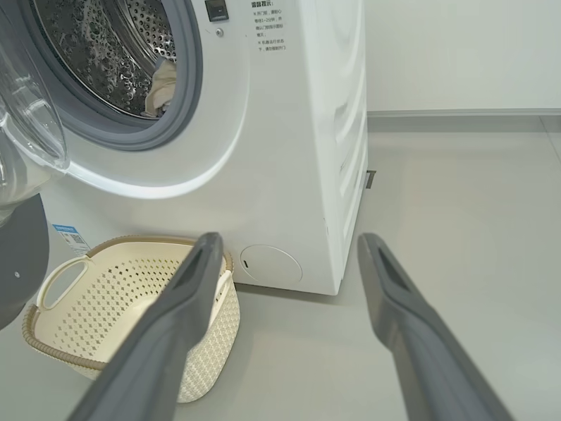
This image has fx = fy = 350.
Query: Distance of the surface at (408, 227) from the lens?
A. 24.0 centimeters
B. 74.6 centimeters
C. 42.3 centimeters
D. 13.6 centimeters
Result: B
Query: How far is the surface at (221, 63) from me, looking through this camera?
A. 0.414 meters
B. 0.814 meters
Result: A
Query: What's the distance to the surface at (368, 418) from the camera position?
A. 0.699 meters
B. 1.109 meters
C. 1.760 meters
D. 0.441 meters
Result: D
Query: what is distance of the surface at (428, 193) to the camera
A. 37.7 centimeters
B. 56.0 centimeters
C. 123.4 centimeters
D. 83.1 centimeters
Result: D
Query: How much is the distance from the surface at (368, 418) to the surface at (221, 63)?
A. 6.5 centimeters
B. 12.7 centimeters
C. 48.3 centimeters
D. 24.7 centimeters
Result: C
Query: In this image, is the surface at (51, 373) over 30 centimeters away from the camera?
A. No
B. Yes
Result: B
